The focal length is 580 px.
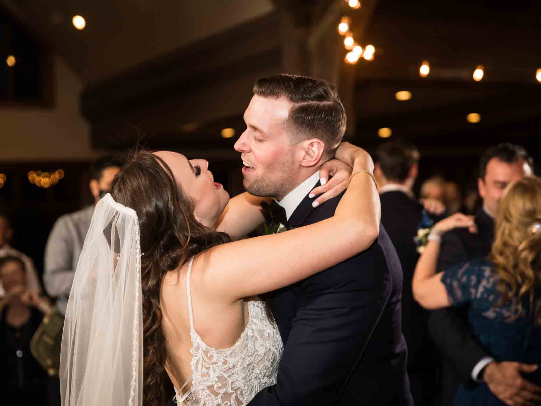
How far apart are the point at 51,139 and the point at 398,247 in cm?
759

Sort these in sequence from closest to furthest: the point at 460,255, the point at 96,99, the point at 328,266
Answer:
the point at 328,266 < the point at 460,255 < the point at 96,99

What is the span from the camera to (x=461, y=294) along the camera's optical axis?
7.63ft

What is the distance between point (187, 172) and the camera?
1.77 m

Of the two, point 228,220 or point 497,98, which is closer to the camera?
point 228,220

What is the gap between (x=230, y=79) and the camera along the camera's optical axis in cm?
559

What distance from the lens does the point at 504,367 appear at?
2240 mm

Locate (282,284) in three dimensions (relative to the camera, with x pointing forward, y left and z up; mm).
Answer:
(1502, -31, -212)

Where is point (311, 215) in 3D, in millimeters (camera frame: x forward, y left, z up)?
(1765, -127, -39)

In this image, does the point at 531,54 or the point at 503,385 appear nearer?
the point at 503,385

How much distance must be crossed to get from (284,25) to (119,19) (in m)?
2.96

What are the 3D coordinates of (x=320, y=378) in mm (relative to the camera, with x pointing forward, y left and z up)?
(1511, -130, -459)

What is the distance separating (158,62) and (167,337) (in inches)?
217

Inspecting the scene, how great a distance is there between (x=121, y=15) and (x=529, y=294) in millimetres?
5372

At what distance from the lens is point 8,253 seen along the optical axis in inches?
208

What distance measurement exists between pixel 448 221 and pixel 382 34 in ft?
7.52

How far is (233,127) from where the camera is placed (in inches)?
294

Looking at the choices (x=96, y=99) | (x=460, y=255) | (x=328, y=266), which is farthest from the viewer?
(x=96, y=99)

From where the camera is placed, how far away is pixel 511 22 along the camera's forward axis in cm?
488

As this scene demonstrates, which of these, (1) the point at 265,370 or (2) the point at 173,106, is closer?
(1) the point at 265,370

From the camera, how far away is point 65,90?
31.1 ft

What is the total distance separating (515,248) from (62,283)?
2758 mm

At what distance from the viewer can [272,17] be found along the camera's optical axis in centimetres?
459
